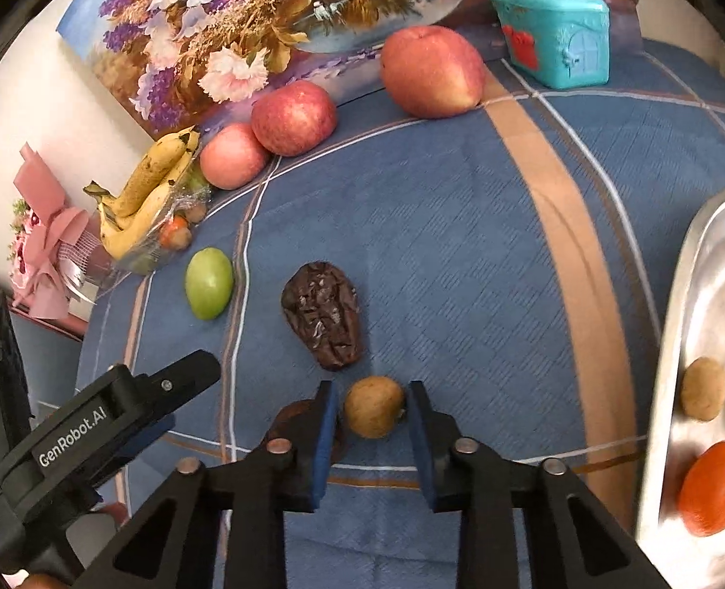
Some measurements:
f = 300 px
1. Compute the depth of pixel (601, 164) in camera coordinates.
11 cm.
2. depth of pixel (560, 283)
11 cm.
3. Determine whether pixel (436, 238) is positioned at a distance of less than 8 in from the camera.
Yep.
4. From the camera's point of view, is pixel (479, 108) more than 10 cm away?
Yep.
